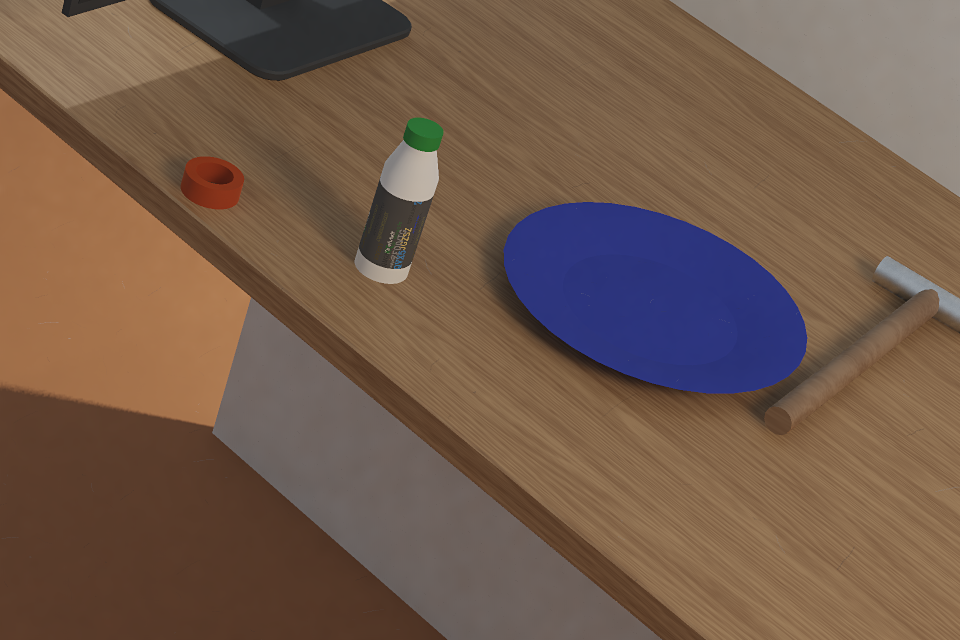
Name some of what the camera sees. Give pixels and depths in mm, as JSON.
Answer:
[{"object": "bottle", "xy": [401, 204], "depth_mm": 2073}, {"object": "hammer", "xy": [869, 344], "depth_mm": 2204}]

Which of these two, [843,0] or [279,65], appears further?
[843,0]

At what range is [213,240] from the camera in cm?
210.9

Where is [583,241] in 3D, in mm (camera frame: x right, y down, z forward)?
(90, -68, 2241)

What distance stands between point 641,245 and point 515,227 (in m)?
0.126

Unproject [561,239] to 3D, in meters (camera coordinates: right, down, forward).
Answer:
(0.070, -0.069, 2.229)

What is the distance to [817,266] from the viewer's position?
2.339m

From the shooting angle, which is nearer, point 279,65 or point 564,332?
point 564,332

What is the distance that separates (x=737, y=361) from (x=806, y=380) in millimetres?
60

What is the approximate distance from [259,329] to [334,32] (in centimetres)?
90.8

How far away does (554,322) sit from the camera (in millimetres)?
2111

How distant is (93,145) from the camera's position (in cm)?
218.1

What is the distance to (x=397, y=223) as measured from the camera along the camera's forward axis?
2.083 metres

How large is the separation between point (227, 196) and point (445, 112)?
31.4 cm

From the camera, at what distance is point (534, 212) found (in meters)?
2.275

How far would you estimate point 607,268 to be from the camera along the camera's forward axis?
2.225m

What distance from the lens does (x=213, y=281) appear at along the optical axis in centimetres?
366.8
